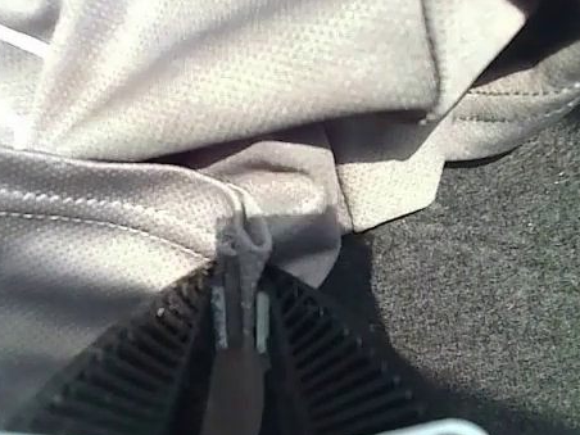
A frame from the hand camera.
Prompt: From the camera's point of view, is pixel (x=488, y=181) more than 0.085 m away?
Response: yes

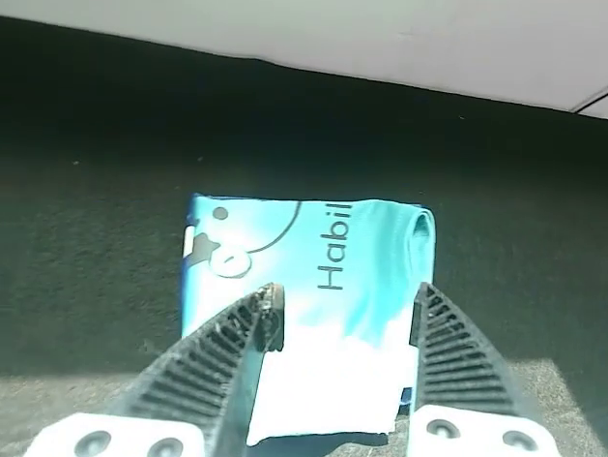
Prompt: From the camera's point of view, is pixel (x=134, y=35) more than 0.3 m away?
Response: yes

